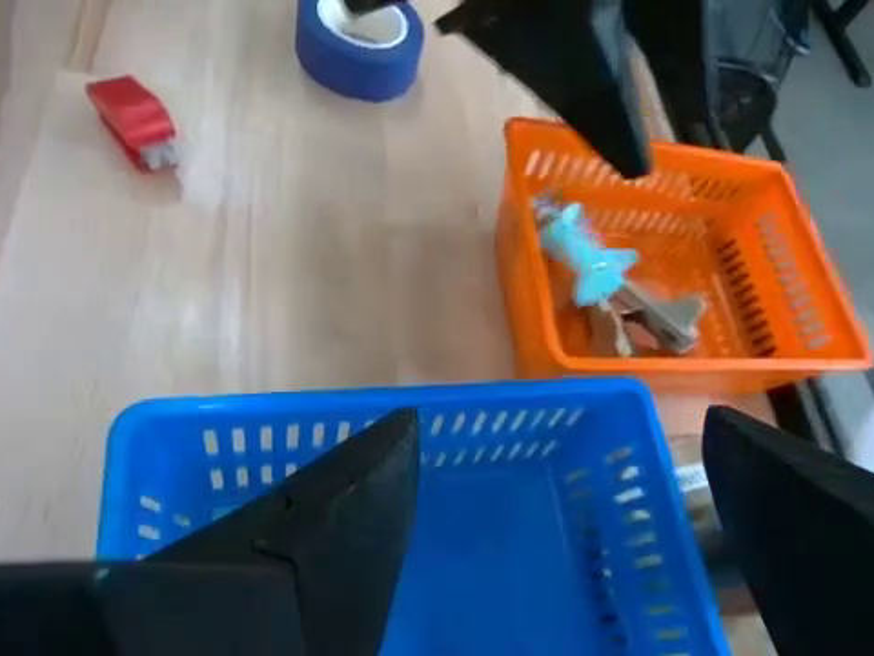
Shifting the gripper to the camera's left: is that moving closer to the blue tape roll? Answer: yes
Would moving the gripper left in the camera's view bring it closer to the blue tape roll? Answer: yes
